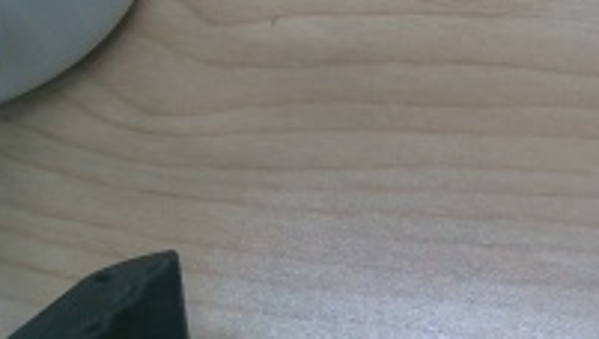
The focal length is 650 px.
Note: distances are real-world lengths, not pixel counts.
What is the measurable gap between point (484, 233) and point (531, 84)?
0.114 ft

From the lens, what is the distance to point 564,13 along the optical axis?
13.3 centimetres

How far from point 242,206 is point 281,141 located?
1.5 cm

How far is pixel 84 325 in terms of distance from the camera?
0.070m

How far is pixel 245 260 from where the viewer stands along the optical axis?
0.372 feet

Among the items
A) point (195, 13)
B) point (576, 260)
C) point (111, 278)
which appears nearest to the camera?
point (111, 278)

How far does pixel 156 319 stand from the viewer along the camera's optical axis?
0.263 feet

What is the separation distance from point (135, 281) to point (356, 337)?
0.126 feet

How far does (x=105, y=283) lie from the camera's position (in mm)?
80

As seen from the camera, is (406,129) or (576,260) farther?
(406,129)

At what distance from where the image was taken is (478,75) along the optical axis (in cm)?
12.7

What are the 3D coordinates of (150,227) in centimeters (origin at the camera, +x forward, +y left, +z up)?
(12.0, 2.5, -1.1)

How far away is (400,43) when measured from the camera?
13.5 cm

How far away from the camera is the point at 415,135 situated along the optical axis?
12.2 cm

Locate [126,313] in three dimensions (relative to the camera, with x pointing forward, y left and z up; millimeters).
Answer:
(74, 19, -16)

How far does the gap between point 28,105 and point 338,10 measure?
64mm

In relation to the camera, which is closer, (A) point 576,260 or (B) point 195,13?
(A) point 576,260

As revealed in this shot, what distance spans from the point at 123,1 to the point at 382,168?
6.4 centimetres

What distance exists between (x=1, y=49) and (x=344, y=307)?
2.93 inches

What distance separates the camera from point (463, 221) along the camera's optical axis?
110mm

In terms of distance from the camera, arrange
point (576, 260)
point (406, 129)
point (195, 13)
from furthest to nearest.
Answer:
1. point (195, 13)
2. point (406, 129)
3. point (576, 260)

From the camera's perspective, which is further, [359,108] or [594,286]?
[359,108]

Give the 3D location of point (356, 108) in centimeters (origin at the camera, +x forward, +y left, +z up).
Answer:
(12.8, -1.1, 1.2)
